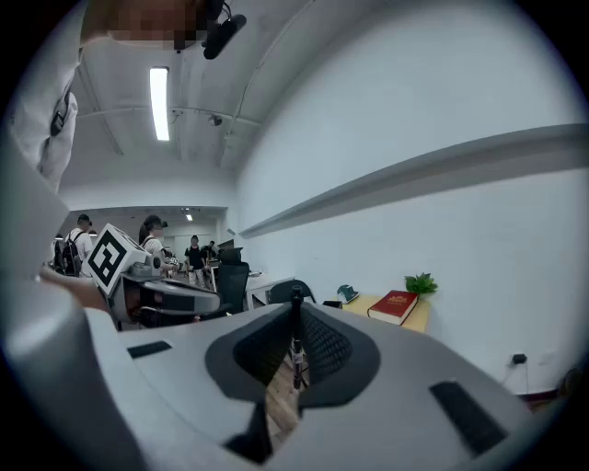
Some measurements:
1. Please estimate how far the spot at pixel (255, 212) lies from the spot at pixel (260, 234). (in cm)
41 cm.
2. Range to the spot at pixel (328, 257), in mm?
1171 mm.
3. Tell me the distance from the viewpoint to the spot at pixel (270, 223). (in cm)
200 cm.
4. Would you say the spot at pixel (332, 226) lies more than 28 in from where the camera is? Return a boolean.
True
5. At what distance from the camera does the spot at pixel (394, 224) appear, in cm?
73 cm.
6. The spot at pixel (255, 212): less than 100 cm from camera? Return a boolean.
False
